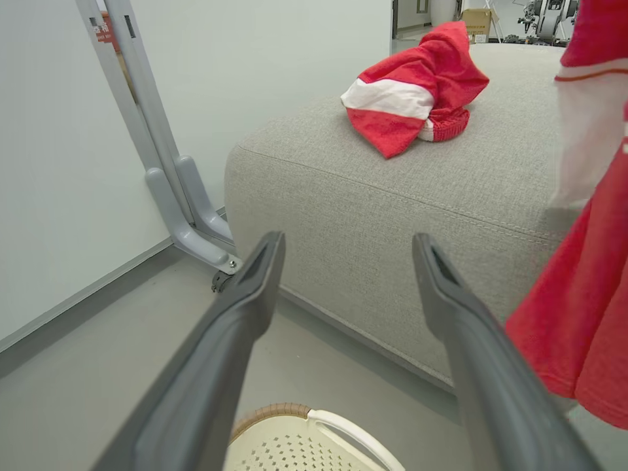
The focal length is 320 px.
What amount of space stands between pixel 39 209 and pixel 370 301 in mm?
548

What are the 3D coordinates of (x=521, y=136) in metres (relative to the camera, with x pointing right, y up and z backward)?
(0.241, 0.115, -0.349)

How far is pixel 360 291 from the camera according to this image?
394mm

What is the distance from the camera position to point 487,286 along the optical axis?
28.7 centimetres

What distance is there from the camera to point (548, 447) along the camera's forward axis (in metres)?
0.048

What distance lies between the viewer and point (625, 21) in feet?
0.519

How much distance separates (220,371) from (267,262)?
1.30 inches

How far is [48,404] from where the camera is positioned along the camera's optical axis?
533 mm

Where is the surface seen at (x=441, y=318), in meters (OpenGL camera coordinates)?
(0.034, -0.022, -0.083)

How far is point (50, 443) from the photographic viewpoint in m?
0.483

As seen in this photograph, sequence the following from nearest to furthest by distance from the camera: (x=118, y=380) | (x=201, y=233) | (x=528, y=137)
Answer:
(x=528, y=137), (x=118, y=380), (x=201, y=233)

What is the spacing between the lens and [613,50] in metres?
0.171

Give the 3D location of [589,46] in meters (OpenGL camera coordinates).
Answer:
(0.174, 0.120, -0.179)

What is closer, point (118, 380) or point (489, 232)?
point (489, 232)

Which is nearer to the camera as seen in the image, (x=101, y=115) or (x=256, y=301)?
(x=256, y=301)

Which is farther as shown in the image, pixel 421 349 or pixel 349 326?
pixel 349 326

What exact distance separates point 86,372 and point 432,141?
2.189 ft

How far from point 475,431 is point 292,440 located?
36.0 centimetres

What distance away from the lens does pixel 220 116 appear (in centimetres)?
73.8

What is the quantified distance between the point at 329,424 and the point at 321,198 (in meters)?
0.240

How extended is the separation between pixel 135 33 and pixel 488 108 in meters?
0.596

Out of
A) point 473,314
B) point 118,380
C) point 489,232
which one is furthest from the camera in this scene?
point 118,380

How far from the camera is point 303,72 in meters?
0.893
